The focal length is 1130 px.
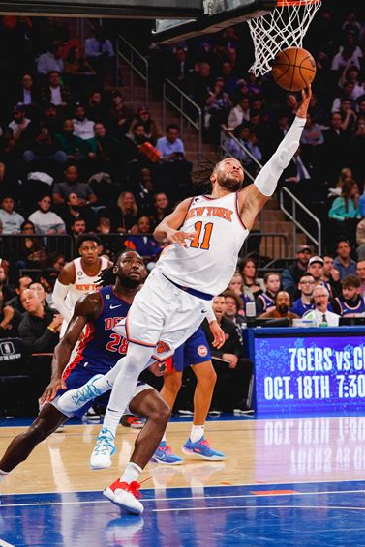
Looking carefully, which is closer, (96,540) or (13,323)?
(96,540)

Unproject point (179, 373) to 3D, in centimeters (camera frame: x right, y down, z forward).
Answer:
(-3, 86, 979)

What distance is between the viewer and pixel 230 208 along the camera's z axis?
24.1 feet

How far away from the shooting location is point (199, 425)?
31.8 feet

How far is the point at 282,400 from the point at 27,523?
6.74 m

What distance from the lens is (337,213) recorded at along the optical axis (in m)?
17.8

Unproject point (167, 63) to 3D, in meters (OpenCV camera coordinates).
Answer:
(-0.28, -3.83, 20.56)

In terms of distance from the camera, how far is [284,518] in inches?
275

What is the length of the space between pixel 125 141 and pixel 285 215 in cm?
328

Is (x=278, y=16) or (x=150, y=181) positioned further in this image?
(x=150, y=181)

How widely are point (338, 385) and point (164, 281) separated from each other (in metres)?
6.63

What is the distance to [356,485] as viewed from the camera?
8.27 metres

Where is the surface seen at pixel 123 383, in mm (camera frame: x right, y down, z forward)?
(-370, 687, 7104)

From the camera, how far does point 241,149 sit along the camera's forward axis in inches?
757

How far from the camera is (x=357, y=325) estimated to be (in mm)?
13803

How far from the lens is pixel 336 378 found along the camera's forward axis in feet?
44.2

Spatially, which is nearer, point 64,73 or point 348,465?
point 348,465

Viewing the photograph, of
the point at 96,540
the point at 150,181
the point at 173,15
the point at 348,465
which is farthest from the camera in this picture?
the point at 150,181

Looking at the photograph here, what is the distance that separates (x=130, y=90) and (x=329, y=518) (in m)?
14.5

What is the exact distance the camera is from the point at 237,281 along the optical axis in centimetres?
1388

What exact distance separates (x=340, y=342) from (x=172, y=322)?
6.50 meters

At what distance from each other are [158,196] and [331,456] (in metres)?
7.23

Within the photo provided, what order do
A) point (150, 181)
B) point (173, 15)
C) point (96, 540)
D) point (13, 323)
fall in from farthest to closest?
point (150, 181)
point (13, 323)
point (173, 15)
point (96, 540)
